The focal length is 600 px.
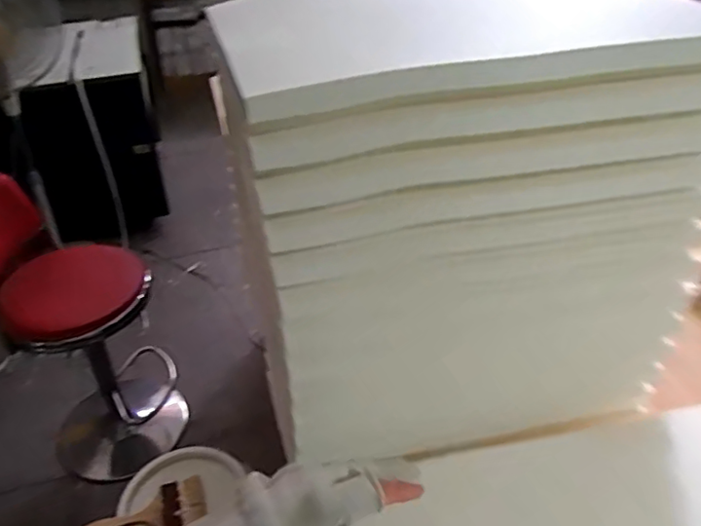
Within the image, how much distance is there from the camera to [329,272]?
0.460 m

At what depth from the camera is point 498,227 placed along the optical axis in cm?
47.9

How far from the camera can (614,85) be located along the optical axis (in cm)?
44.3

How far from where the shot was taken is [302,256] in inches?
17.57

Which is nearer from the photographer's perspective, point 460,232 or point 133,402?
point 460,232

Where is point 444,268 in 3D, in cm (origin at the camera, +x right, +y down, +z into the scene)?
(7.5, 0.4, 48.3)

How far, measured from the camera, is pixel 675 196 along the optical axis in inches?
19.89

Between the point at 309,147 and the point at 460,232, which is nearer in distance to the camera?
the point at 309,147

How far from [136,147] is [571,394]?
207.0 centimetres

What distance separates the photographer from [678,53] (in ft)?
1.449

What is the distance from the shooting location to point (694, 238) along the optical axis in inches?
20.53

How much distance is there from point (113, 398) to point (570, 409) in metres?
1.293

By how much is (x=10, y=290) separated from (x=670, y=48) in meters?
1.415

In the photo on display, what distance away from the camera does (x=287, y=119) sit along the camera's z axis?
38.0 cm

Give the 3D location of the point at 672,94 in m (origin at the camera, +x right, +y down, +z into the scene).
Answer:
(0.237, -0.124, 0.457)

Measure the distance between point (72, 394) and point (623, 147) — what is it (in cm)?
181.4

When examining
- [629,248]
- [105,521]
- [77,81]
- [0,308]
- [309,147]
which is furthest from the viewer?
[77,81]

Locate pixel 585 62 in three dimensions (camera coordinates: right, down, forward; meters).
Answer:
(0.163, -0.139, 0.426)

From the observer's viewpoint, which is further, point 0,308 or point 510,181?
point 0,308

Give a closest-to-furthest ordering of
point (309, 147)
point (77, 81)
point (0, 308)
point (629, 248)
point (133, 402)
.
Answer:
point (309, 147), point (629, 248), point (0, 308), point (133, 402), point (77, 81)

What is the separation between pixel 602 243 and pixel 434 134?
0.188 m

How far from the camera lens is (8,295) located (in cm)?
137.3

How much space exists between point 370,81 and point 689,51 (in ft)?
0.789
